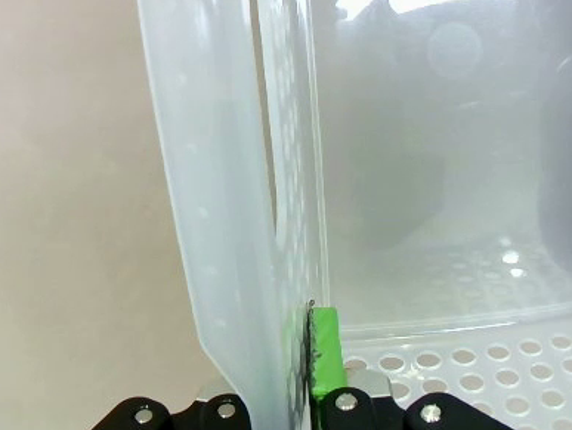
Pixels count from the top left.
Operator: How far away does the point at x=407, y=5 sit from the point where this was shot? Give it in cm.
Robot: The camera is 14.4cm from the point at x=407, y=5.
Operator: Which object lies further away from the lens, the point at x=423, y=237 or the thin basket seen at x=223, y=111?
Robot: The point at x=423, y=237 is further away.
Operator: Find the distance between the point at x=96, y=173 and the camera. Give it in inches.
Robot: Close to 7.0in.
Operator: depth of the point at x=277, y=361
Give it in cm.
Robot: About 9.9cm from the camera.
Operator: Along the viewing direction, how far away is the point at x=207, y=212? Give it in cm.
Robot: The point at x=207, y=212 sits about 7.8cm away.
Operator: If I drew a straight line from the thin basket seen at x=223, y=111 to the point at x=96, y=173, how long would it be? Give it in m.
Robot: approx 0.119m
